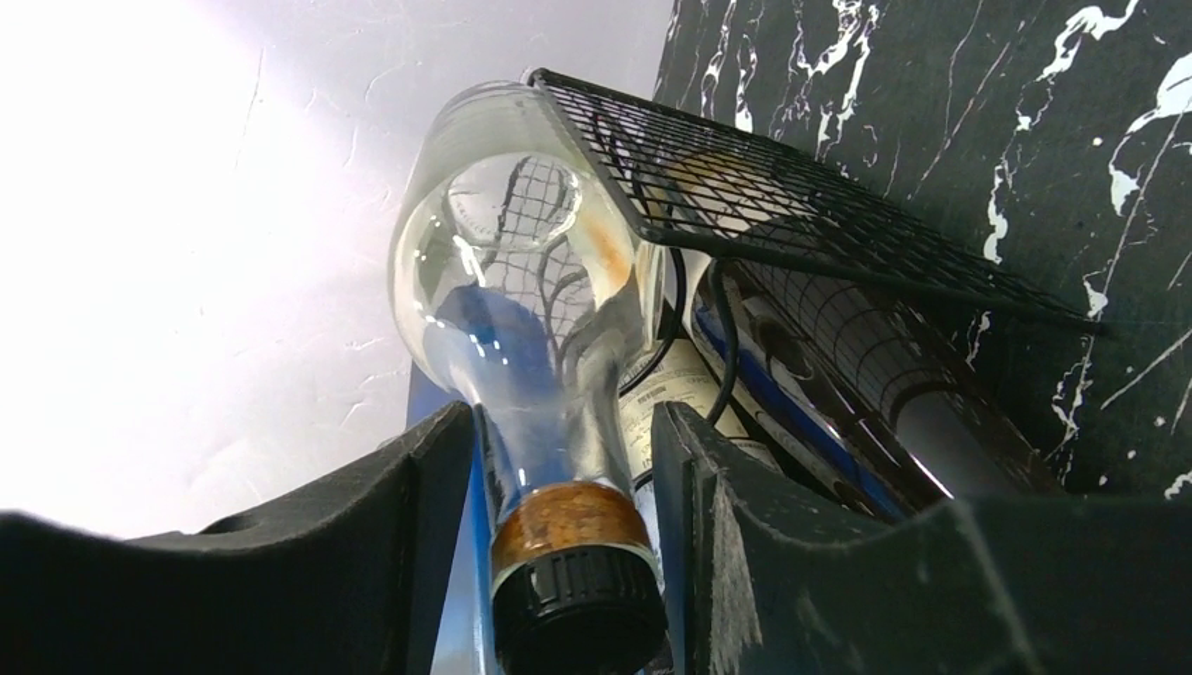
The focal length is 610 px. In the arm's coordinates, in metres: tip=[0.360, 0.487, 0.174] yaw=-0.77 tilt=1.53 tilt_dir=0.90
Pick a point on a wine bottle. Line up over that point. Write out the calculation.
Wine bottle: at (520, 324)
Where the gripper would land: (862, 462)
Error right in the picture: about 0.007 m, ignoring height (the point only appears left of the landing spot because of the viewpoint)
Error up in the picture: about 0.020 m
Picture right, in the arm's axes = (cos(yaw), sin(yaw)) = (cos(-0.77), sin(-0.77)) = (0.718, -0.696)
Picture up, in the arm's axes = (-sin(yaw), cos(yaw)) = (0.696, 0.718)
Move = error right * picture right + error up * picture up = 0.007 * (0.718, -0.696) + 0.020 * (0.696, 0.718) = (0.019, 0.009) m
New position = tip + move = (0.360, 0.487) + (0.019, 0.009) = (0.379, 0.496) m
Distance to move = sqrt(0.019^2 + 0.009^2) = 0.021 m
Lined up before the move (within 0.02 m)? 0.021 >= 0.02, so no
